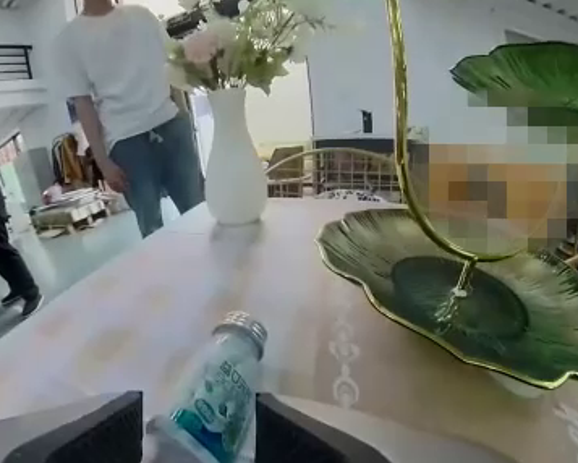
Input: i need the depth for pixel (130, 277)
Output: around 21.8 centimetres
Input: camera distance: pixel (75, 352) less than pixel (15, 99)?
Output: yes
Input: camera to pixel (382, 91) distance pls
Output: around 274.5 centimetres
